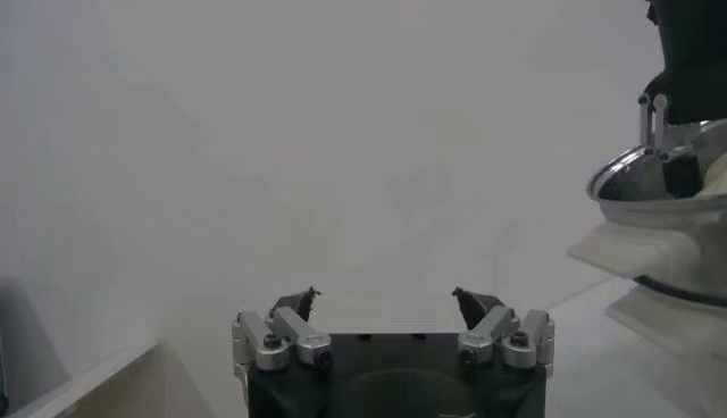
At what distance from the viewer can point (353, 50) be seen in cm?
56.5

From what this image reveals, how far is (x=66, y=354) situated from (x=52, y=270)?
0.149m

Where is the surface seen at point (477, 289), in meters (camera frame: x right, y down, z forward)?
(0.181, 0.127, 0.603)

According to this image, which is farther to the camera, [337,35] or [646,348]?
[337,35]

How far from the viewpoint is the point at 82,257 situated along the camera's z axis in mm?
619

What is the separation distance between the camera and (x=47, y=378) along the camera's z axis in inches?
25.51

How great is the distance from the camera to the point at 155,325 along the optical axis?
2.052 ft

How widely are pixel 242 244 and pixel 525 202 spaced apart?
1.493 ft

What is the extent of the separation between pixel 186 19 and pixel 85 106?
215 mm

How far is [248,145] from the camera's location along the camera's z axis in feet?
1.927

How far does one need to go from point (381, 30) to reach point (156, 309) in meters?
0.579

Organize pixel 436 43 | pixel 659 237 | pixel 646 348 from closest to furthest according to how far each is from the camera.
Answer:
pixel 659 237
pixel 646 348
pixel 436 43

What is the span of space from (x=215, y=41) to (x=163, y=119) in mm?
148

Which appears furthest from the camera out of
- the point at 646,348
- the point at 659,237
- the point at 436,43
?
the point at 436,43

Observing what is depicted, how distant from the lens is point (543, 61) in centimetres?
55.7

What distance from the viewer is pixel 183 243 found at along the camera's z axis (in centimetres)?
60.8

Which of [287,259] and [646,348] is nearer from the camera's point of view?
[646,348]

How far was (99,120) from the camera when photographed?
0.593m

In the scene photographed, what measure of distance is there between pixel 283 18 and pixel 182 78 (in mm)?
184

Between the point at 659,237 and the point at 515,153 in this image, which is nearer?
the point at 659,237

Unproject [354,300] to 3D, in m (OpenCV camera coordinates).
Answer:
(-0.017, 0.146, 0.611)

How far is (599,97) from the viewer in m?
0.560

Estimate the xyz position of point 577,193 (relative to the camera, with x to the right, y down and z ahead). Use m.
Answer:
(0.331, -0.026, 0.579)
